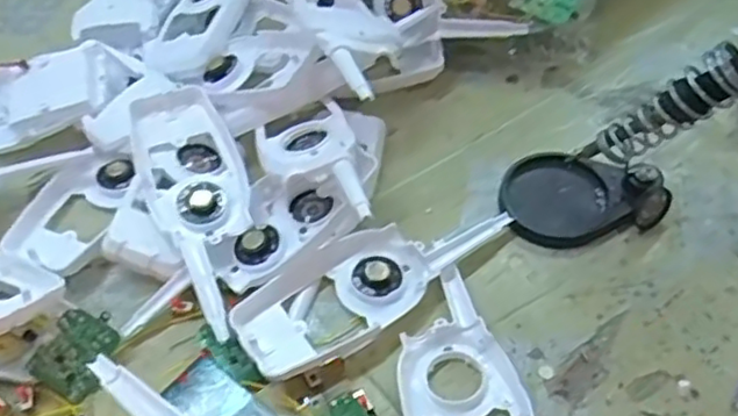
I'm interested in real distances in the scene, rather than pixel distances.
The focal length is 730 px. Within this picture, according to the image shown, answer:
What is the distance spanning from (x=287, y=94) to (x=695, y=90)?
0.777 ft

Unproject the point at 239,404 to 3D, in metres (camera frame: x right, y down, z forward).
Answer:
(-0.049, 0.075, 0.280)

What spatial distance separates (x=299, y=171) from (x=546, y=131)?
0.572 feet

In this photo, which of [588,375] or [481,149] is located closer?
[588,375]

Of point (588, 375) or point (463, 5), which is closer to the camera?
point (588, 375)

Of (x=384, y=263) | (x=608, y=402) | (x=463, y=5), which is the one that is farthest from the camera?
(x=463, y=5)

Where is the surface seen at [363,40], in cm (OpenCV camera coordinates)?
(-0.3, -10.1, 43.8)

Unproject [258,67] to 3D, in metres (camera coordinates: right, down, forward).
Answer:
(-0.076, -0.097, 0.504)

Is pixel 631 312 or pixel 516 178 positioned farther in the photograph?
pixel 516 178

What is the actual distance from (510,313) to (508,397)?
0.051 metres

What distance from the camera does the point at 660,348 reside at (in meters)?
0.385

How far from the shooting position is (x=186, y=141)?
0.464 meters

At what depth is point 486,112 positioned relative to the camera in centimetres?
49.9

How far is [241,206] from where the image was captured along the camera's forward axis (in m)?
0.428

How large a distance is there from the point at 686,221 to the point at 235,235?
267 mm

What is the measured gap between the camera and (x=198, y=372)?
29.0 cm

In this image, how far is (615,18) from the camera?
545mm

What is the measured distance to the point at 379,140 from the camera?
47.2 cm

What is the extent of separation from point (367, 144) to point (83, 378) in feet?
0.697

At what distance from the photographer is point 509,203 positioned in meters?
0.442

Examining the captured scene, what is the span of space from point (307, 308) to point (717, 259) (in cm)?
23.5

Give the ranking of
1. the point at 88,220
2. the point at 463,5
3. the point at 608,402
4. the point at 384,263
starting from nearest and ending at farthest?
the point at 608,402 → the point at 384,263 → the point at 88,220 → the point at 463,5

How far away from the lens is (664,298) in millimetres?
403
